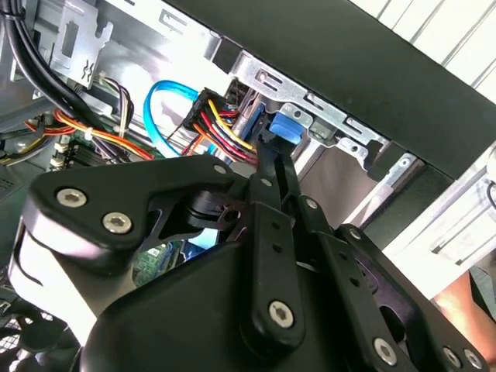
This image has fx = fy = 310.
[request] how long is the blue carrier
Give it in cm.
[reply] 1.7
[request] Do you know how wide the blue carrier is (cm)?
[reply] 1.0
[request] Give me the range from the camera to the blue carrier. Give it in cm.
[reply] 15.6
